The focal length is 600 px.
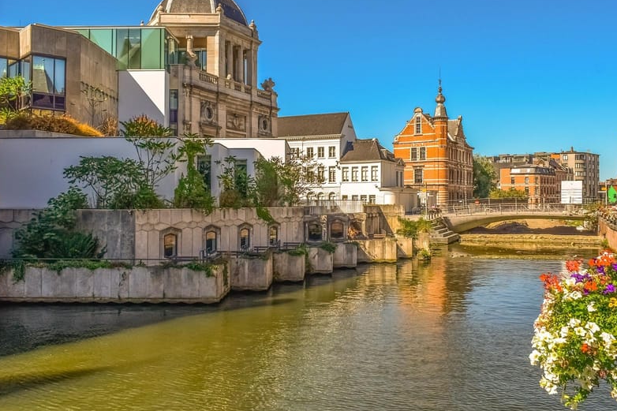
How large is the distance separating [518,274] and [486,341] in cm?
1908

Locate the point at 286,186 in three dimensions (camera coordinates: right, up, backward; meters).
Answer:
(-1.55, 1.31, -41.17)

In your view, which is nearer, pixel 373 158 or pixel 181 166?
pixel 181 166

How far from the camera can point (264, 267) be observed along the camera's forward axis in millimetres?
29262

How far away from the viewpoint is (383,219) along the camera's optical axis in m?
55.0

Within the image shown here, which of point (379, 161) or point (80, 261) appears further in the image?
point (379, 161)

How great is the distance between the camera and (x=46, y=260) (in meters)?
25.9

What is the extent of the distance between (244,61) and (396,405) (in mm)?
55427

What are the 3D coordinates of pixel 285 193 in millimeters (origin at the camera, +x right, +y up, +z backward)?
(-1603, 823, -41151)

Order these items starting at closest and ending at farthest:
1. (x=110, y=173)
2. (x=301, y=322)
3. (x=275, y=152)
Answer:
(x=301, y=322) < (x=110, y=173) < (x=275, y=152)

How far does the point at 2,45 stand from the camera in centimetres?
3628

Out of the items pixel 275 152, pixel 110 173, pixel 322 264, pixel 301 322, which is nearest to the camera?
pixel 301 322

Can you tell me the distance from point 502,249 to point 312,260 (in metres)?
27.4

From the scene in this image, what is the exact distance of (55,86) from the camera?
37121 mm

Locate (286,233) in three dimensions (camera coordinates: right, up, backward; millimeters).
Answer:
(-1380, -1685, -36745)

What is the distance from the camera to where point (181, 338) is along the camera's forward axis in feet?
67.2

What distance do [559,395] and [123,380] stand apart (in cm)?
1111

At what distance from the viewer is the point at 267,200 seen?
125 feet

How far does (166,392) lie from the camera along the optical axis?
15194 millimetres

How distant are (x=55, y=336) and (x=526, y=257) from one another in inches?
1531

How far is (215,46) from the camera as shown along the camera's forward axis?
191 feet

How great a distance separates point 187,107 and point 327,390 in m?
40.5

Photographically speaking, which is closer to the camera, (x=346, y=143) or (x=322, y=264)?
(x=322, y=264)
